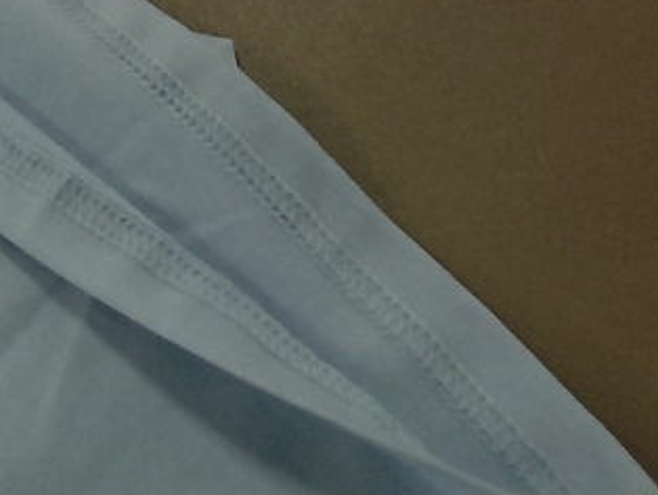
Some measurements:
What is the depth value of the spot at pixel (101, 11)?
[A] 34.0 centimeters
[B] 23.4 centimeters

[B] 23.4 centimeters

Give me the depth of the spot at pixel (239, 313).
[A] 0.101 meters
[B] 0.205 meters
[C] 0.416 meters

[B] 0.205 meters

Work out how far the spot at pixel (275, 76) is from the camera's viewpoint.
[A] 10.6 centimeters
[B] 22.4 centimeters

[B] 22.4 centimeters

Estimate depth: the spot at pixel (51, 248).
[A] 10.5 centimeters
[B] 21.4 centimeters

[B] 21.4 centimeters

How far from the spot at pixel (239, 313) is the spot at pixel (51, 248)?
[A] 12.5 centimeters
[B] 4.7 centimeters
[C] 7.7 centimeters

[B] 4.7 centimeters

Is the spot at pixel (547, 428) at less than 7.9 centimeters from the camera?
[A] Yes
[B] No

[B] No

